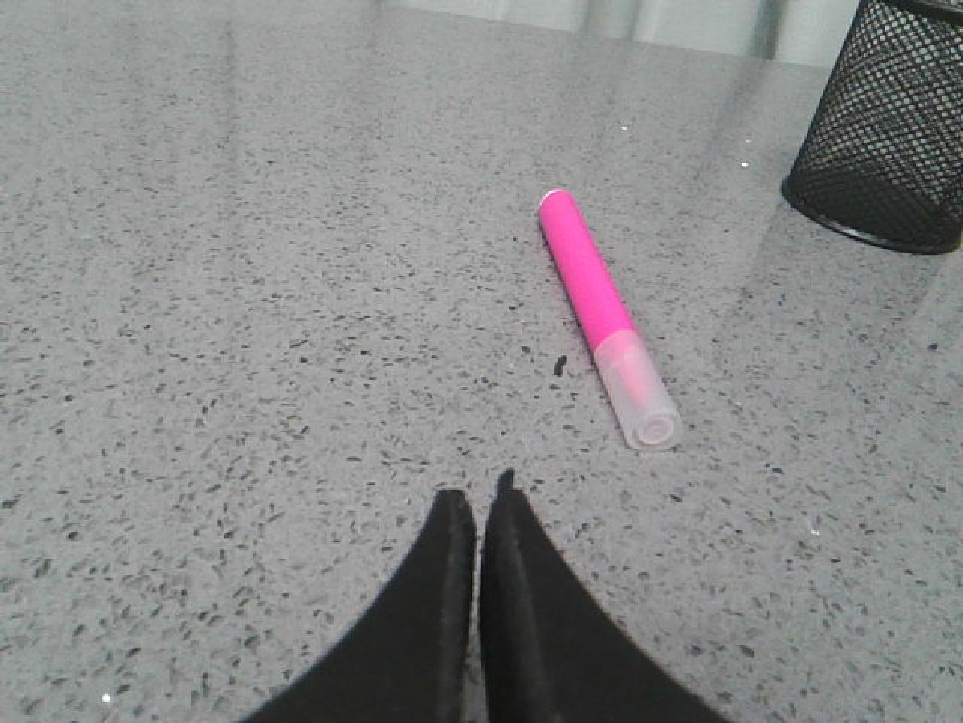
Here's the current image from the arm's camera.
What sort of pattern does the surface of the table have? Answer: dark speckles on grey
From the wrist camera view, is the pen @ (605,317) on the gripper's left side? (yes/no) Answer: No
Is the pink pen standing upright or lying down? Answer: The pink pen is lying down.
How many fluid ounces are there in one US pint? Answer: 16 fluid ounces
Give the along-axis distance from the fingertip plane to the bin @ (888,127). Give it in cm. Answer: ~22.3 centimeters
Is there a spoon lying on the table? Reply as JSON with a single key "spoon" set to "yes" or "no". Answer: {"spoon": "no"}
The pen @ (605,317) — how far ahead of the fingertips along the approach axis in cm? Answer: ~11.6 centimeters
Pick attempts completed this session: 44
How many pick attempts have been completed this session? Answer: 44 pick attempts have been completed this session.
